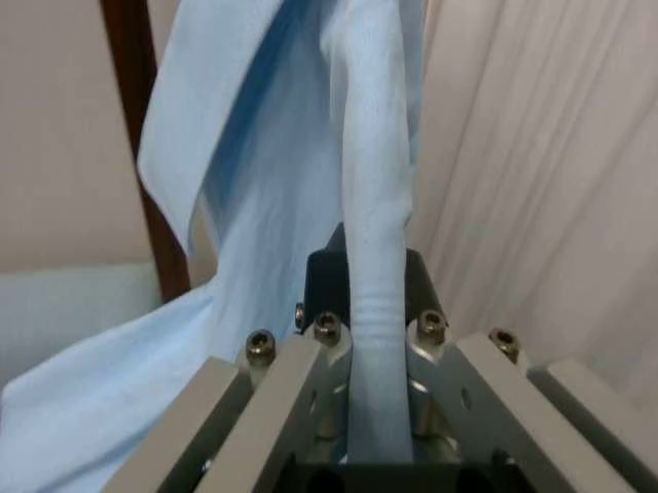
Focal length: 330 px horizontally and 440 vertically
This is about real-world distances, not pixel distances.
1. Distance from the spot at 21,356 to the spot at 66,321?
~5.8 cm
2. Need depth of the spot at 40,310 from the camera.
~47.1 cm
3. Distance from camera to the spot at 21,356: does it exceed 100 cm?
no
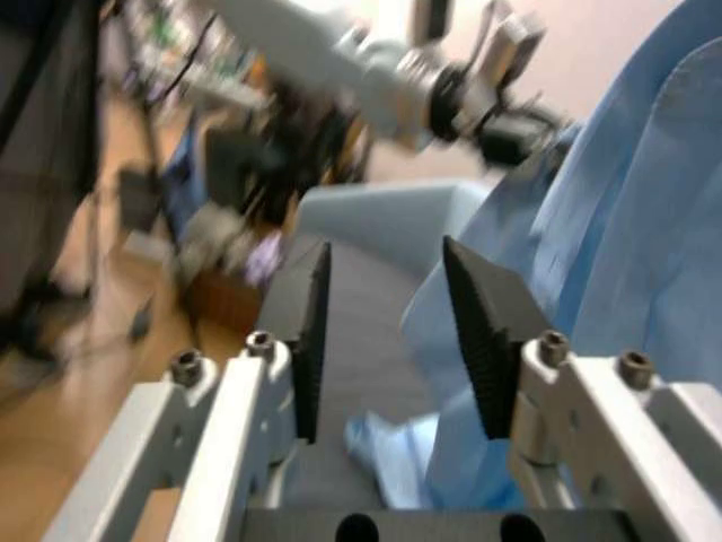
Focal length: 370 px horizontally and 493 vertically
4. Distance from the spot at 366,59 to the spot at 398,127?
~7.6 cm
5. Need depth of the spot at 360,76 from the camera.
~45.8 cm
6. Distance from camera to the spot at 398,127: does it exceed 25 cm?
yes
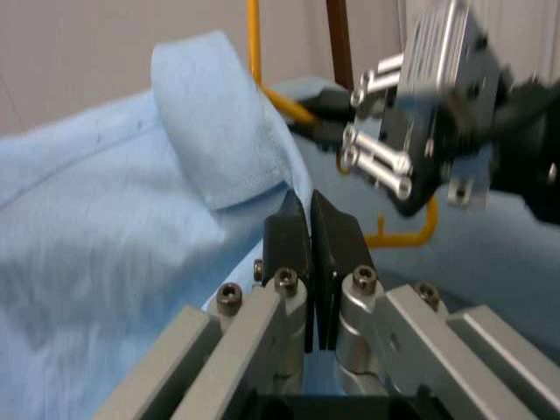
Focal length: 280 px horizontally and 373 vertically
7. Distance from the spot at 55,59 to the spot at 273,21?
~49.4 cm
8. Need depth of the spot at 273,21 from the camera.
~75.6 cm
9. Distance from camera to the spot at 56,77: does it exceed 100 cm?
no
